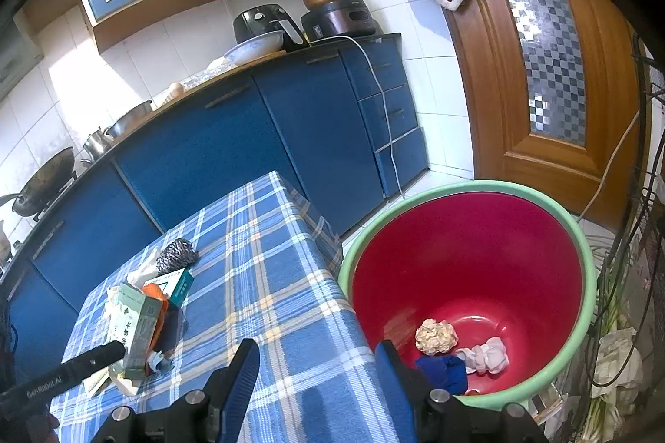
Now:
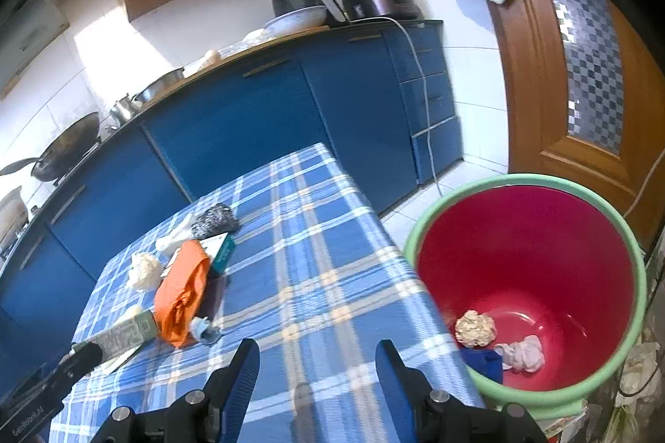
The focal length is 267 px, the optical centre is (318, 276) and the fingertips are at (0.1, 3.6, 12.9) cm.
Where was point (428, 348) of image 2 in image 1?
[344, 361]
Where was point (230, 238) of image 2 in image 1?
[187, 271]
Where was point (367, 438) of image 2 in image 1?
[291, 440]
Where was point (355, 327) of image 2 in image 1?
[283, 345]
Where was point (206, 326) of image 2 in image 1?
[161, 359]
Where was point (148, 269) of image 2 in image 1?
[120, 301]
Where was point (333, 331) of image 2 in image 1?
[266, 349]
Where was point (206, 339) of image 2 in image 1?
[160, 369]
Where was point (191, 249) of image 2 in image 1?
[155, 284]
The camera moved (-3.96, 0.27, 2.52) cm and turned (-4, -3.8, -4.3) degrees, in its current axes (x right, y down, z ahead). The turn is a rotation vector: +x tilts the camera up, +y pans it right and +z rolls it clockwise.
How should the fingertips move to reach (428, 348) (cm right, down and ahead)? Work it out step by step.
Match in image 1: (344, 361)
Lens distortion: too large to triangulate
Estimated depth: about 14.1 cm
Right of the camera: about 6.3 cm
Down from the camera: about 4.2 cm
From the fingertips = (right, down, depth) - fingertips = (6.3, 4.2, 14.1) - (0.1, 3.6, 12.9) = (6.2, 0.6, 1.2) cm
Between the fingers? no
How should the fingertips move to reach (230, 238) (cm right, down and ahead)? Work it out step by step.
Match in image 1: (187, 271)
Lens distortion: too large to triangulate
Estimated depth: about 28.5 cm
Right of the camera: about -9.9 cm
Down from the camera: about -4.3 cm
From the fingertips = (right, down, depth) - fingertips = (-9.9, -4.3, 28.5) - (0.1, 3.6, 12.9) = (-10.0, -7.9, 15.6) cm
Between the fingers? no
